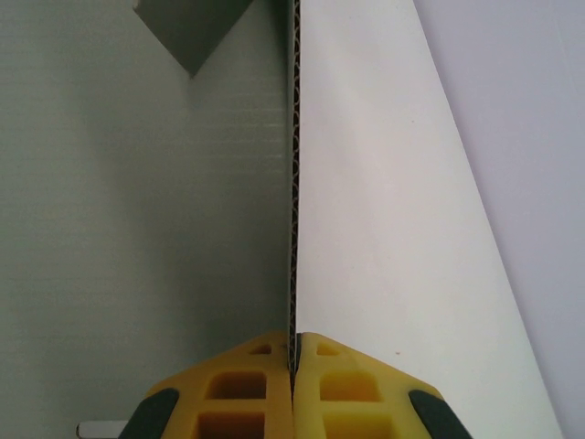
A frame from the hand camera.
**Please report the distance between the lens and the paper box at (174, 238). Use centimeters.**
~14.1 centimetres.

**Please report the distance between the lens and pixel (567, 61). Use centimeters.**
~35.7 centimetres.

**Please report the distance between the lens and pixel (183, 55). Use centimeters.**
~13.9 centimetres.

